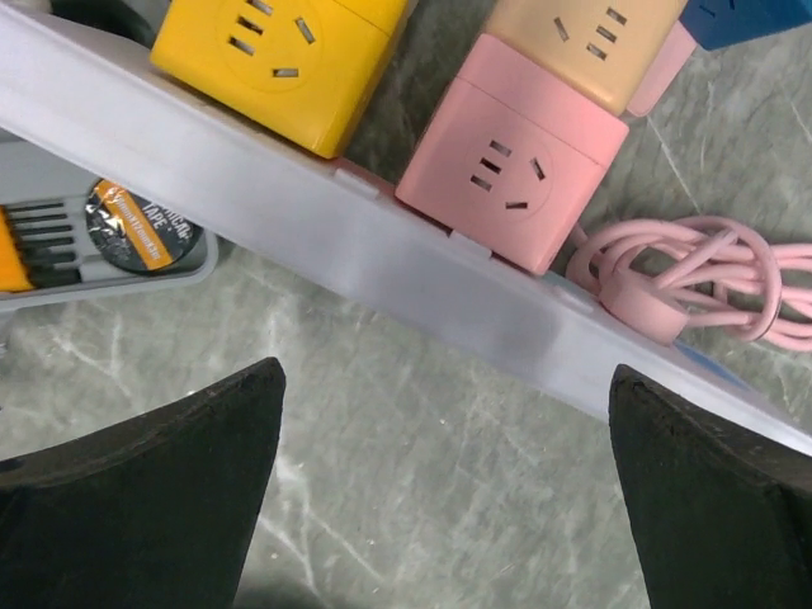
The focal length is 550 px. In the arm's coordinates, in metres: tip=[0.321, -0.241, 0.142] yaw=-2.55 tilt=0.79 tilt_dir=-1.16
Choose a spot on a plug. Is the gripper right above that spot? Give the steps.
Plug: at (519, 145)
Where the gripper would land: (410, 313)
Error right in the image ≈ 0.029 m
Error up in the image ≈ 0.068 m
Image right, in the arm's axes = (cos(yaw), sin(yaw)) = (cos(-2.55), sin(-2.55)) = (-0.830, -0.558)
Image up, in the arm's axes = (-sin(yaw), cos(yaw)) = (0.558, -0.830)
Move = error right × image right + error up × image up = 0.029 × (-0.830, -0.558) + 0.068 × (0.558, -0.830) = (0.014, -0.073) m
Target = tip + move = (0.321, -0.241) + (0.014, -0.073) = (0.335, -0.314) m
Length of the move = √(0.014² + (-0.073)²) = 0.074 m
Lined up (within 0.02 m)? 0.074 ≥ 0.02, so no
